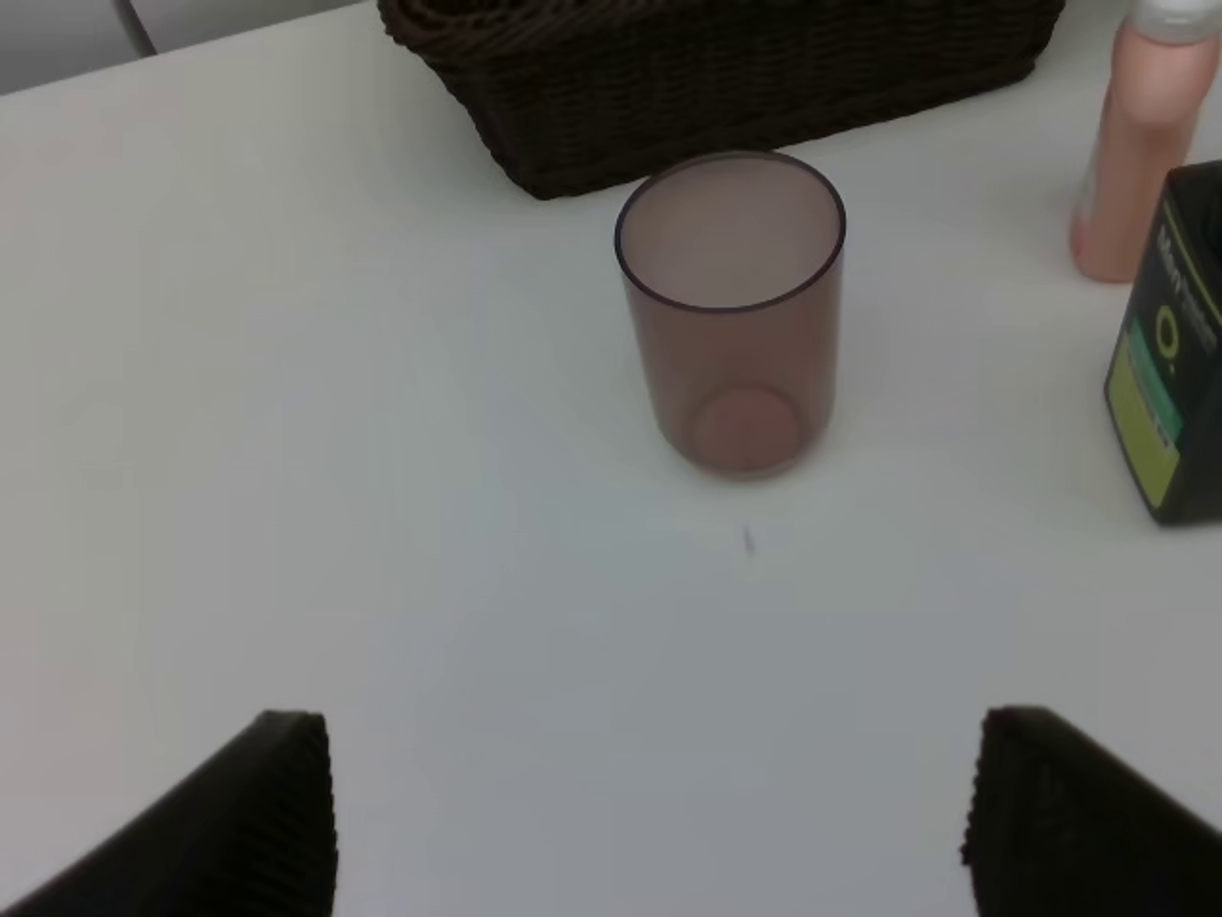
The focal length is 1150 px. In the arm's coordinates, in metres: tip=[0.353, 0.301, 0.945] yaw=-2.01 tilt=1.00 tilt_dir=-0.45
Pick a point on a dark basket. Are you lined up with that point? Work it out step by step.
Dark basket: at (587, 94)
Spot straight below the gripper: below the image
Gap right in the image ≈ -0.012 m
Gap up in the image ≈ 0.317 m
Image right, in the arm's axes = (cos(yaw), sin(yaw)) = (cos(-2.01), sin(-2.01)) = (-0.425, -0.905)
Image up, in the arm's axes = (-sin(yaw), cos(yaw)) = (0.905, -0.425)
Move = gap right × image right + gap up × image up = -0.012 × (-0.425, -0.905) + 0.317 × (0.905, -0.425) = (0.292, -0.124) m
Goal = tip + move = (0.353, 0.301) + (0.292, -0.124) = (0.645, 0.177) m
Length of the move = √(0.292² + (-0.124)²) = 0.317 m
Lined up (within 0.02 m)? 0.317 ≥ 0.02, so no
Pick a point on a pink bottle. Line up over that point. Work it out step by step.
Pink bottle: at (1165, 58)
Spot straight below the gripper: below the image
Gap right in the image ≈ 0.166 m
Gap up in the image ≈ 0.257 m
Image right, in the arm's axes = (cos(yaw), sin(yaw)) = (cos(-2.01), sin(-2.01)) = (-0.425, -0.905)
Image up, in the arm's axes = (-sin(yaw), cos(yaw)) = (0.905, -0.425)
Move = gap right × image right + gap up × image up = 0.166 × (-0.425, -0.905) + 0.257 × (0.905, -0.425) = (0.162, -0.259) m
Goal = tip + move = (0.353, 0.301) + (0.162, -0.259) = (0.515, 0.042) m
Length of the move = √(0.162² + (-0.259)²) = 0.305 m
Lined up before moving (within 0.02 m)? 0.305 ≥ 0.02, so no
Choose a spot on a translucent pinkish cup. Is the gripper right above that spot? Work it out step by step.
Translucent pinkish cup: at (732, 237)
Spot straight below the gripper: below the image
Gap right in the image ≈ 0.035 m
Gap up in the image ≈ 0.226 m
Image right, in the arm's axes = (cos(yaw), sin(yaw)) = (cos(-2.01), sin(-2.01)) = (-0.425, -0.905)
Image up, in the arm's axes = (-sin(yaw), cos(yaw)) = (0.905, -0.425)
Move = gap right × image right + gap up × image up = 0.035 × (-0.425, -0.905) + 0.226 × (0.905, -0.425) = (0.190, -0.128) m
Goal = tip + move = (0.353, 0.301) + (0.190, -0.128) = (0.543, 0.173) m
Length of the move = √(0.190² + (-0.128)²) = 0.229 m
Lined up (within 0.02 m)? 0.229 ≥ 0.02, so no
